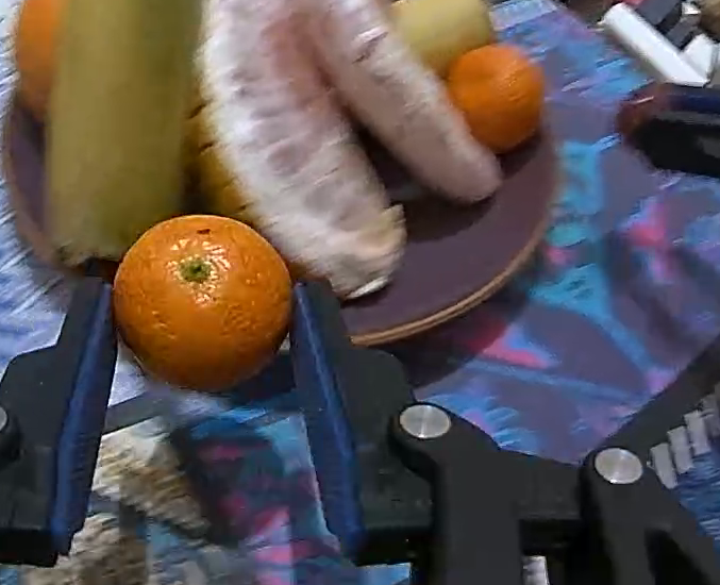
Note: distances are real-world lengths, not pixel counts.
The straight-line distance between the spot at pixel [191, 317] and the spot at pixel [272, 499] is 7.2 cm.
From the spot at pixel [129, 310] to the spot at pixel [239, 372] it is 2.3 cm.
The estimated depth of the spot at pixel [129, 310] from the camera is 11.0 cm.
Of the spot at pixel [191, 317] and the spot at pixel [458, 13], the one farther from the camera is the spot at pixel [458, 13].
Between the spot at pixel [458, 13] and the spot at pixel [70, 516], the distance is 21.2 cm.
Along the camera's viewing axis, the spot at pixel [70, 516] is 7.2 cm out.
